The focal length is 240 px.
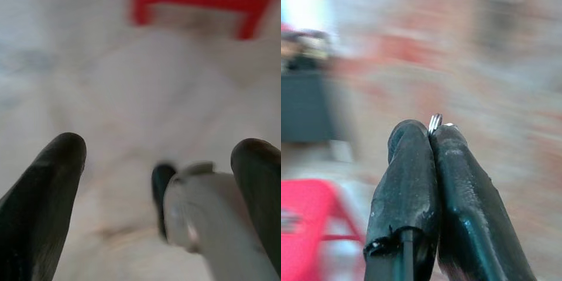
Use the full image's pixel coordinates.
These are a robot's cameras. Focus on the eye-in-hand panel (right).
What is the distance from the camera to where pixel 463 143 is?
0.252ft

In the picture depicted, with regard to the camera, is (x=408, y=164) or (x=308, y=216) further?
(x=308, y=216)

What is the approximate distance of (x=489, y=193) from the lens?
59 millimetres

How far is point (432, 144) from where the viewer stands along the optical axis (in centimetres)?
8.0

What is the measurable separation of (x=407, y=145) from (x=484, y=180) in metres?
0.02

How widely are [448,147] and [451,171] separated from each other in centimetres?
1.1

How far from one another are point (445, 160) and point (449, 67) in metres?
0.26

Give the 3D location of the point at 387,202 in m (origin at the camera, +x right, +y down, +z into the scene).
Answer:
(-0.008, 0.015, 0.056)

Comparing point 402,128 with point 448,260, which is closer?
point 448,260

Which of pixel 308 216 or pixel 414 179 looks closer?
pixel 414 179

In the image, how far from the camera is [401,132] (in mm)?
85

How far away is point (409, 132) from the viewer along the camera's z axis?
0.08m

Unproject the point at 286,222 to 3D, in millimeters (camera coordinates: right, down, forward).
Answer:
(-300, 183, 509)

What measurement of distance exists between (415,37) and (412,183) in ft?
1.02

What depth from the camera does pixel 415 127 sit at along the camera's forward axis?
0.08 meters

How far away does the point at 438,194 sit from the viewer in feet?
0.19

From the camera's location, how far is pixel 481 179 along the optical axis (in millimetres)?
62
